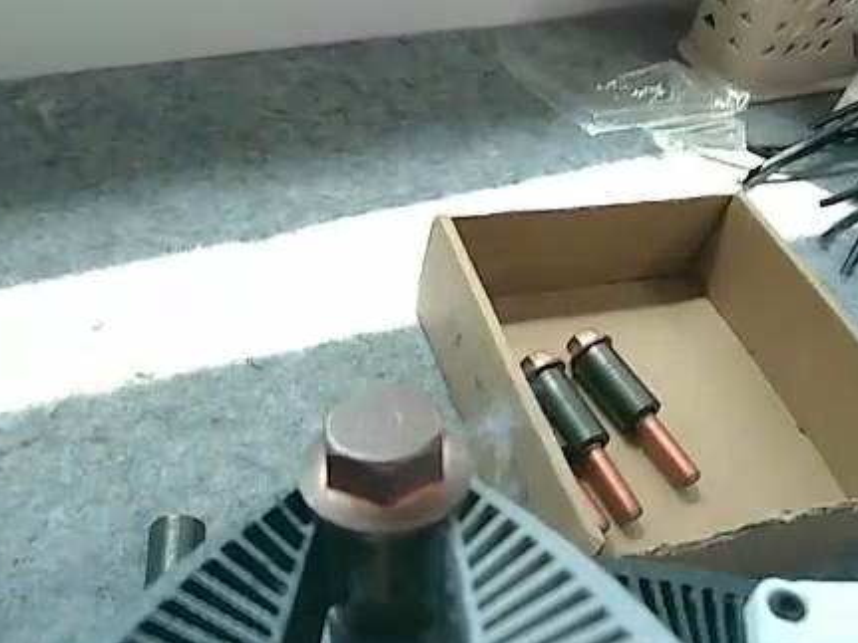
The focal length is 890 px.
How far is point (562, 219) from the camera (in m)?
0.379
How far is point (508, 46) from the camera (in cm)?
56.1
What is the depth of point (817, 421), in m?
0.372
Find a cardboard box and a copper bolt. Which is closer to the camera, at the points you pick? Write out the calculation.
Cardboard box: at (819, 456), depth ≈ 37.2 cm
Copper bolt: at (598, 466), depth ≈ 33.5 cm
Compare the depths: 33.5 < 37.2
Closer to the camera: copper bolt
